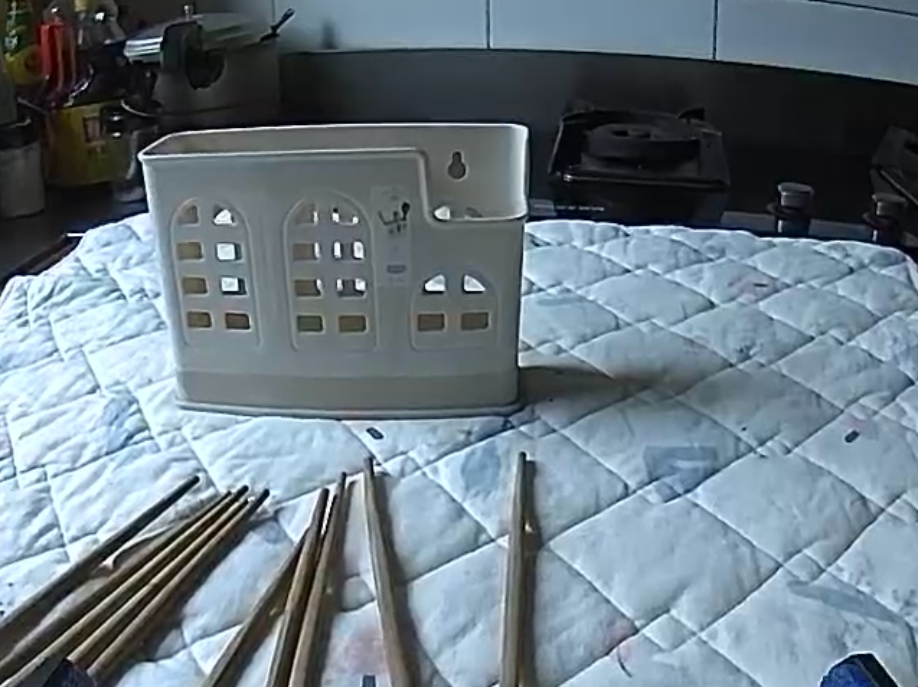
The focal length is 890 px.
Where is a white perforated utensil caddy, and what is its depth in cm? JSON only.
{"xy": [337, 272], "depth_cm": 43.2}
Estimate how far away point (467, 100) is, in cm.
123.5
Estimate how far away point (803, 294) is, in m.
0.613
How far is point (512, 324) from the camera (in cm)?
45.4
